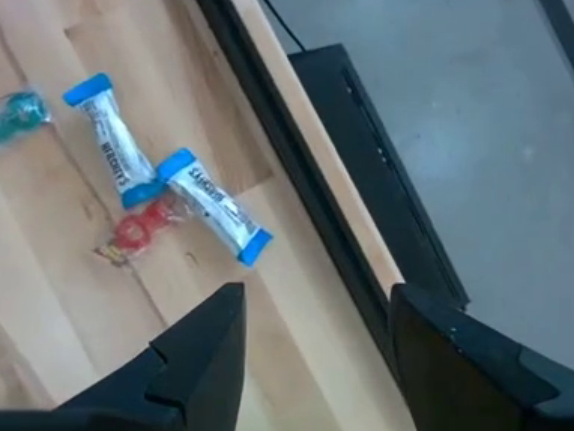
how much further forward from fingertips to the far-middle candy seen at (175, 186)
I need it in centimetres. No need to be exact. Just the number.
23
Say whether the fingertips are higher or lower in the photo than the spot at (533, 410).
Higher
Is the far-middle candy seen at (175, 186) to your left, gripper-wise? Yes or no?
Yes
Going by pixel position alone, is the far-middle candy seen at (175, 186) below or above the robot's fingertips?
Above
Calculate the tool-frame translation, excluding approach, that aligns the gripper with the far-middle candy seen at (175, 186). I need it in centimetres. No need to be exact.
left: 9, down: 4
